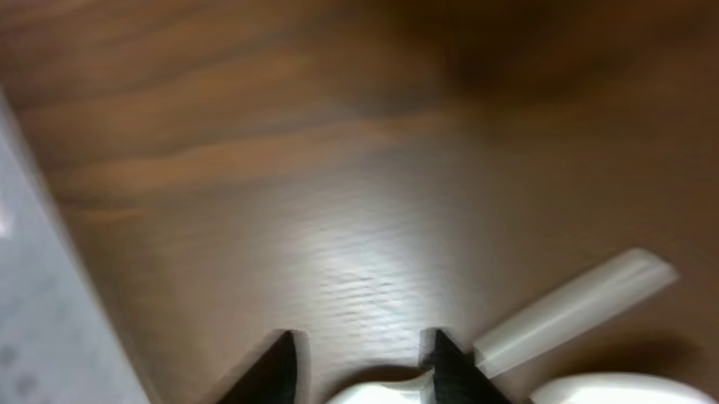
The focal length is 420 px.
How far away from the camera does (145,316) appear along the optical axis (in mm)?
192

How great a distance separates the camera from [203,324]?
189 millimetres

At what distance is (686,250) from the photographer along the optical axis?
0.480 ft

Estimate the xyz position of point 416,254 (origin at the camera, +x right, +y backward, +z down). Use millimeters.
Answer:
(22, -162, 20)

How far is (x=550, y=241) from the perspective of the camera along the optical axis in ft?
0.50

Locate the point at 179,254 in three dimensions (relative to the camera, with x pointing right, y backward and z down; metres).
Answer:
(-0.078, -0.177, 0.023)

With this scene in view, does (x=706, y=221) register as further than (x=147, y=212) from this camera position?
No

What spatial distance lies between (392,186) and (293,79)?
0.05 m

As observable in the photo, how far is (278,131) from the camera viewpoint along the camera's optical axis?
152mm

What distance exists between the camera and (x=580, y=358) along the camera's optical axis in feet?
0.55

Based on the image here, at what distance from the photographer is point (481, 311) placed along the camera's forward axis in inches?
6.55

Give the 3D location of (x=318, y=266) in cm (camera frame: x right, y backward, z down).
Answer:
(-1.7, -17.0, 2.7)

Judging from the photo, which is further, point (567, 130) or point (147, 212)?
point (147, 212)

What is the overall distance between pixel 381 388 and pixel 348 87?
0.13m

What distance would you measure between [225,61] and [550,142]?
11.5cm

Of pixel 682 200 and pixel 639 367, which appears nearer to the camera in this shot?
pixel 682 200

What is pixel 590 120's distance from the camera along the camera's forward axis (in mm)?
136

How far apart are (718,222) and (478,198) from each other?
81 mm

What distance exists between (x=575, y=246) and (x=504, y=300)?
3.4cm

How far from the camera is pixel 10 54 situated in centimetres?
15.5

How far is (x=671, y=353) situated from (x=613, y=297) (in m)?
0.04
